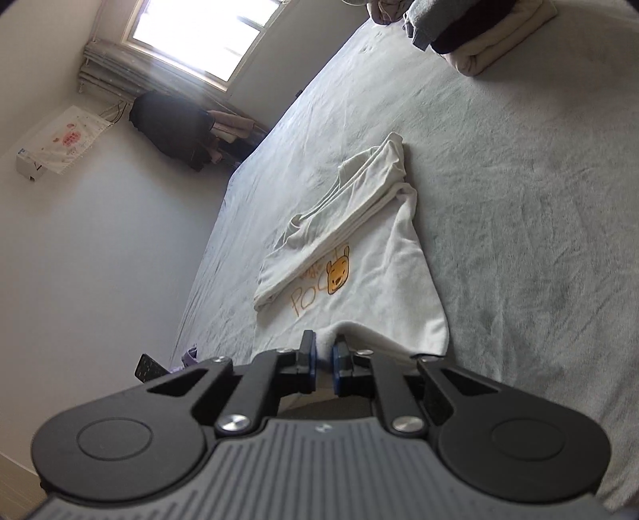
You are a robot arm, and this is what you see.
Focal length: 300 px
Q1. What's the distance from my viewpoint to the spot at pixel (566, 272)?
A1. That's 14.4 cm.

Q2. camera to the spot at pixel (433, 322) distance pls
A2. The depth is 22.0 cm.

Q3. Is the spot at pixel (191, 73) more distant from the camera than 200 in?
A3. no

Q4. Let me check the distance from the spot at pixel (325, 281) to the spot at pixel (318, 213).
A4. Estimated: 13.3 cm.

